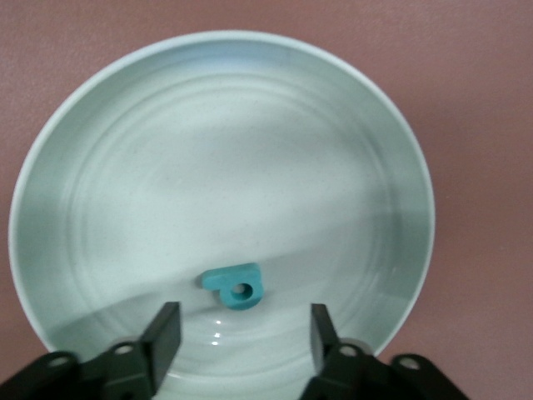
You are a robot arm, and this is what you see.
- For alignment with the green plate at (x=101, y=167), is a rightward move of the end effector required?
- Nope
